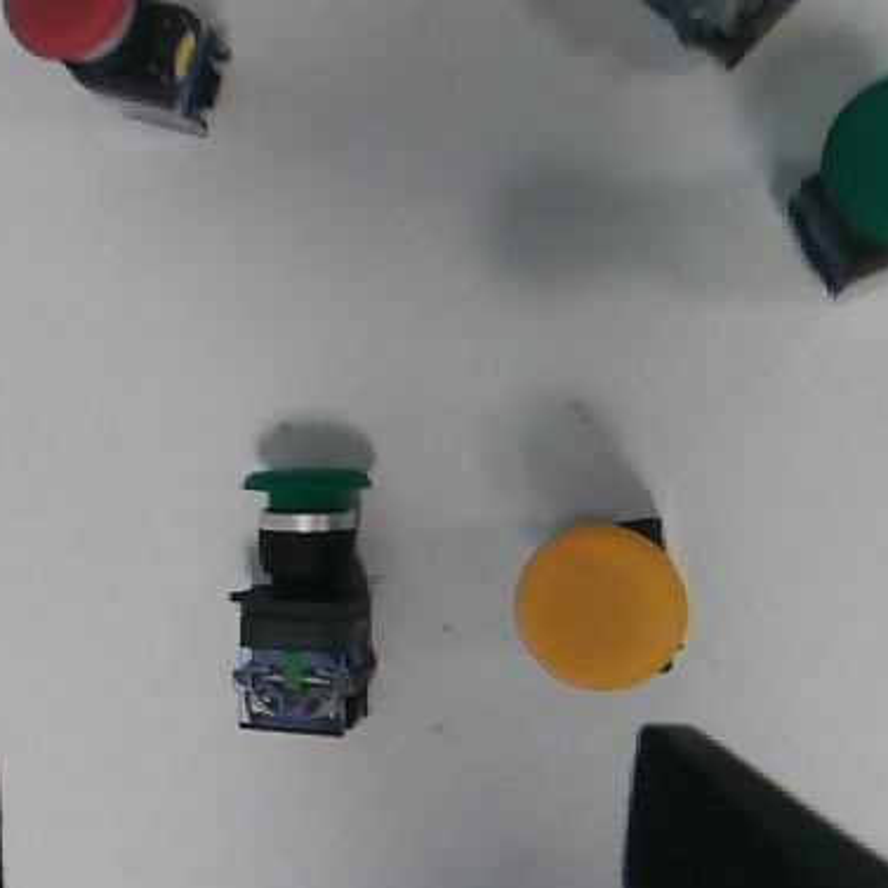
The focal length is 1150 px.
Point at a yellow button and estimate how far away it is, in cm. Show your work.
Location: (601, 601)
Edges: (517, 606), (686, 606)
Apparent size = 686 - 517 = 169 px
True size ~ 3.7 cm
Depth = focal length * true size / apparent size = 1150 * 3.7 / 169 = 25.2 cm
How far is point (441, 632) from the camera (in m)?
0.348
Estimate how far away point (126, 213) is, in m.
0.385
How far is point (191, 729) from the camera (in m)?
0.374
